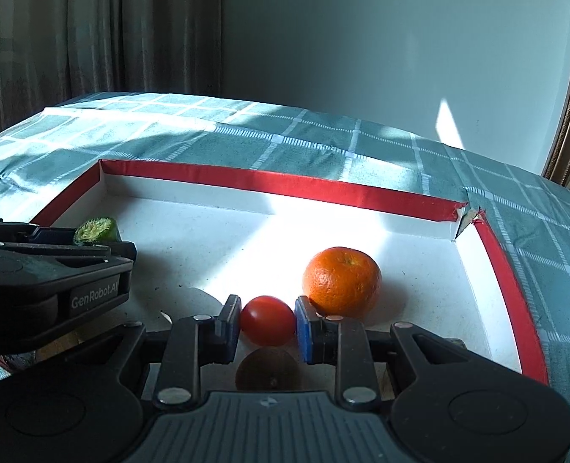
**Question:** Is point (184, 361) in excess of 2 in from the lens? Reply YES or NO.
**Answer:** YES

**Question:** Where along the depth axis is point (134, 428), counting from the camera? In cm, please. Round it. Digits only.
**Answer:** 4

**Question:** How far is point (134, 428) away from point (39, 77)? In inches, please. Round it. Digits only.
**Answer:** 41

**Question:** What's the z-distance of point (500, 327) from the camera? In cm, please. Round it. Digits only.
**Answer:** 16

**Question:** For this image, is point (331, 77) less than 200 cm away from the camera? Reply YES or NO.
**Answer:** YES

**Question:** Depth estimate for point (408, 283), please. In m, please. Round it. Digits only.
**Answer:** 0.20

